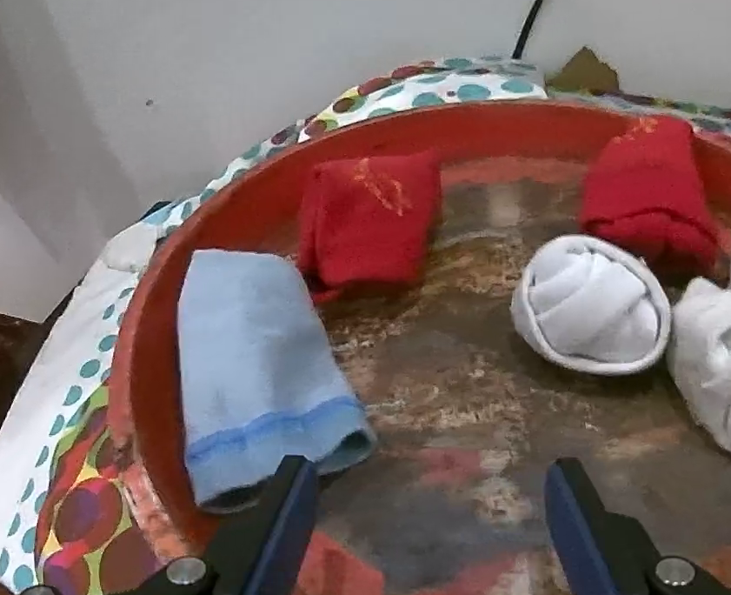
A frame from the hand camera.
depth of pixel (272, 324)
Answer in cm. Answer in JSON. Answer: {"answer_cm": 18.9}
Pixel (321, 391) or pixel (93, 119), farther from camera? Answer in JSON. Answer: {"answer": "pixel (93, 119)"}
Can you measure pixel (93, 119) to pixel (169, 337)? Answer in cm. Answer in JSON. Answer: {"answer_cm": 61.5}
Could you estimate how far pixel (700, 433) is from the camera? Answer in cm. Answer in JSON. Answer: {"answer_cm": 16.0}
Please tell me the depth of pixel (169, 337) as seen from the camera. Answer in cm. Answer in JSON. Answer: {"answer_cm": 21.3}
